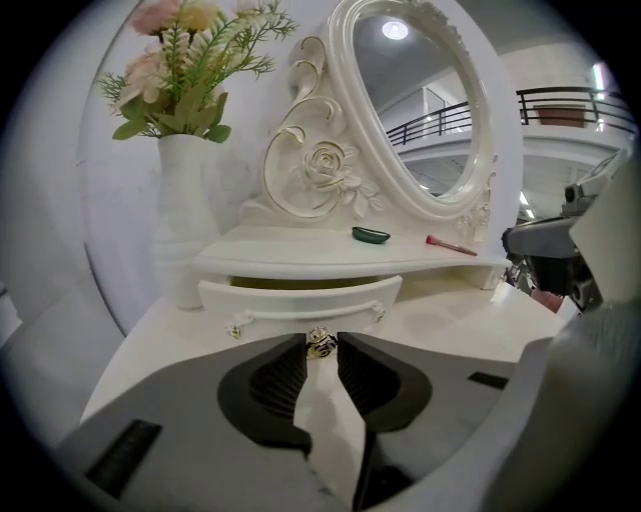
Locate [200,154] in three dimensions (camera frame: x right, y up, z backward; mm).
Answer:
(-134, 116, -125)

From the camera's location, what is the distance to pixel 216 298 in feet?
0.33

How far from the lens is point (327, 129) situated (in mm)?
183

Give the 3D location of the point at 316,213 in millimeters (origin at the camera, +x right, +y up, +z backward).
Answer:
(-4, 66, -228)

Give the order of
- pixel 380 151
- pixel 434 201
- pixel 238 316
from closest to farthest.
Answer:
pixel 238 316
pixel 380 151
pixel 434 201

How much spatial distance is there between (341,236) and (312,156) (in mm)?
117

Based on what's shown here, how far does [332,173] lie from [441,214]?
0.26m

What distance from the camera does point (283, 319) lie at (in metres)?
0.10

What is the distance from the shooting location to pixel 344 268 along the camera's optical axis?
0.380ft

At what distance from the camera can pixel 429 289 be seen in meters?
0.28

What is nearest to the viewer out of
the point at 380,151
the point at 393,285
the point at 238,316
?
the point at 238,316

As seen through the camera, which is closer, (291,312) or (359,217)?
(291,312)

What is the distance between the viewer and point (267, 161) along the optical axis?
0.18 meters

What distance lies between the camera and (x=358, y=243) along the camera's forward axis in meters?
0.18

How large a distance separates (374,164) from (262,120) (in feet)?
0.59

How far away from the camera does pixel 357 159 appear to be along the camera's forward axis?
0.21m

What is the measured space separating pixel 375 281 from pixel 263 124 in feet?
0.83

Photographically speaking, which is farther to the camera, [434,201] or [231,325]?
[434,201]

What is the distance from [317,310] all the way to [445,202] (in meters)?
0.36

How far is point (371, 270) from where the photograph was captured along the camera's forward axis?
125mm

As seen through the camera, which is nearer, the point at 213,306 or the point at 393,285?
the point at 213,306

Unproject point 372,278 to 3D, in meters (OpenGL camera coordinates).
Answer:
(0.047, -0.020, -0.132)

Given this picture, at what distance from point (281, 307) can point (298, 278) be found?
25 millimetres
